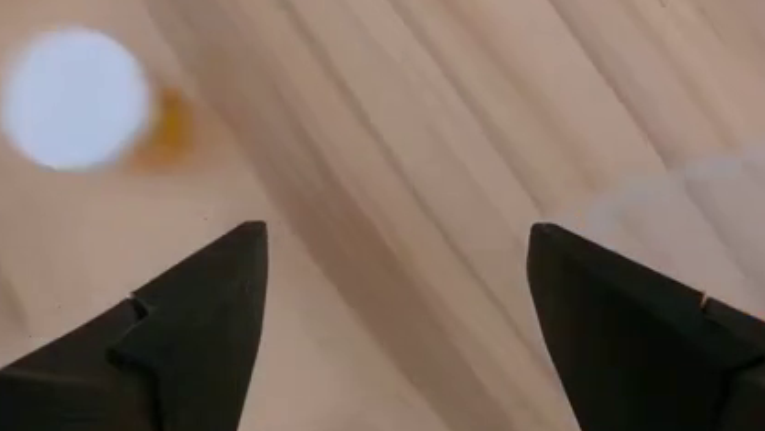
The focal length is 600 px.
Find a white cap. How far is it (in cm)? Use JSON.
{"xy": [79, 101], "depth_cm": 18.5}
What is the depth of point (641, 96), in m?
0.254
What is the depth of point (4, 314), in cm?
24.3
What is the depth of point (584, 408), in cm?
8.7
